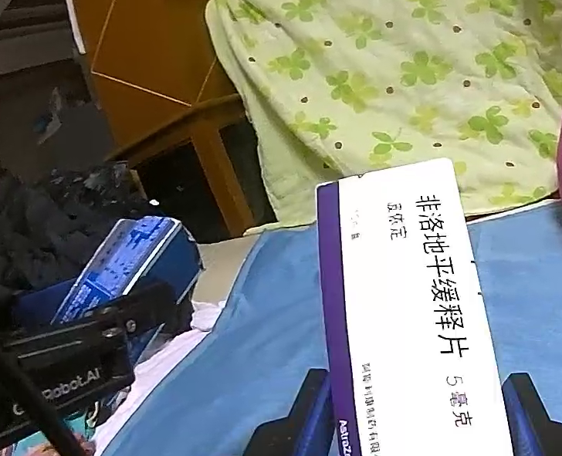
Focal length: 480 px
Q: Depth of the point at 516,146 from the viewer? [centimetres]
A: Its depth is about 97 cm.
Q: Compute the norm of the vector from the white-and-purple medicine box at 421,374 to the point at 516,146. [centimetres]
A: roughly 103 cm
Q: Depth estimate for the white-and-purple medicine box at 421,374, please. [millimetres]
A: I'd say 100 mm.
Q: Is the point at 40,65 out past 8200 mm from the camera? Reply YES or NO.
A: NO
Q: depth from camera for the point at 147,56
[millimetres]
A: That's 1315 mm.
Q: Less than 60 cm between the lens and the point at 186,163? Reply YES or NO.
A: NO
